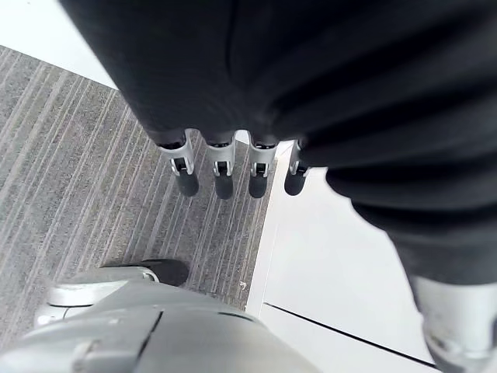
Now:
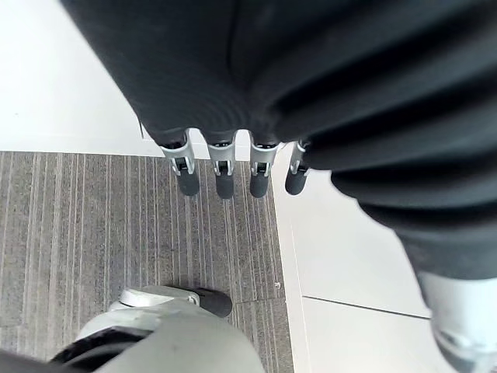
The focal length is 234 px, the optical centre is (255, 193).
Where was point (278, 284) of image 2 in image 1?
[243, 284]
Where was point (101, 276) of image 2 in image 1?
[59, 206]
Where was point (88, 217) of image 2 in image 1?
[71, 143]
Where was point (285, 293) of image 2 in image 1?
[248, 296]
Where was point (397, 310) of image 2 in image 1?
[368, 337]
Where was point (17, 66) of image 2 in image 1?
out of view
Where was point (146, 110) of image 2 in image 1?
on the gripper
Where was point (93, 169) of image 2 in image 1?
[96, 98]
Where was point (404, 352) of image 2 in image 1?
out of view
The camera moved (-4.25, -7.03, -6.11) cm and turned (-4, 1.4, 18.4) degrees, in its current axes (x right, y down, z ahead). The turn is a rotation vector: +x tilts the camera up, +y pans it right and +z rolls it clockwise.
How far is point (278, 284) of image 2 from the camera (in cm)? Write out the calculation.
In image 1: (243, 284)
Lens distortion: small
Without the rotation = (243, 284) rotated by (4, -1.4, -18.4) degrees = (264, 266)
Shift in y = 266 - 284 = -18 px
Pixels from centre = 266 - 193 = 73 px
Depth = (focal length * move down - pixels from centre * move ahead) / shift = (234 * (-7.03) - 73 * (-6.11)) / (-18) = (-1645.02 - (-446.03)) / (-18) = -1198.99 / (-18) = 66.6 cm
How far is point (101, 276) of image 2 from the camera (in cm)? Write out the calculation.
In image 1: (59, 206)
Lens distortion: small
Without the rotation = (59, 206) rotated by (4, -1.4, -18.4) degrees = (63, 253)
Shift in x = 63 - 101 = -38 px
Pixels from centre = 63 - 255 = -192 px
Depth = (focal length * move right - pixels from centre * move ahead) / shift = (234 * (-4.25) - (-192) * (-6.11)) / (-38) = (-994.5 - 1173.12) / (-38) = -2167.62 / (-38) = 57.0 cm
